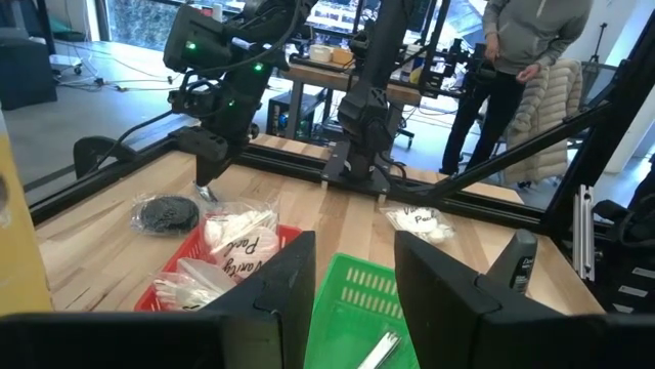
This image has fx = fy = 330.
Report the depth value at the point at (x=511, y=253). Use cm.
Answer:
About 35.0 centimetres from the camera.
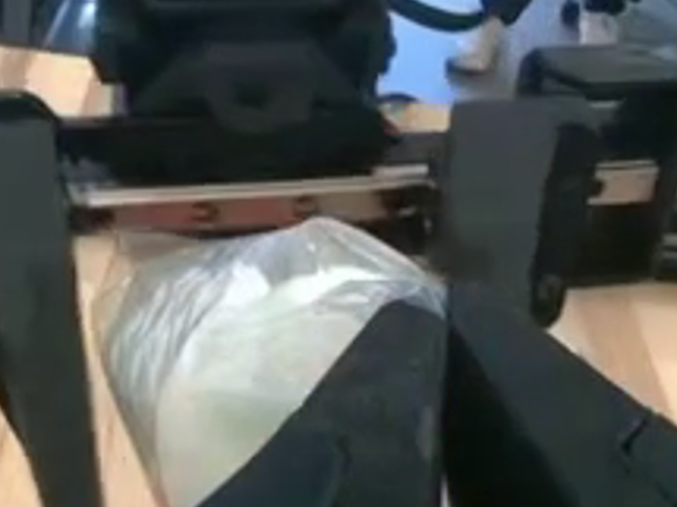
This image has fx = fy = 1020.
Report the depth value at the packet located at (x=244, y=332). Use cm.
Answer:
About 12.4 centimetres from the camera.
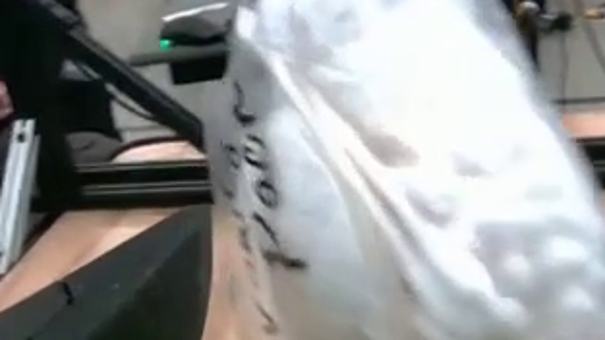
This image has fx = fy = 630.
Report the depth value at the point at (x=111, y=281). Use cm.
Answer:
About 7.7 centimetres from the camera.
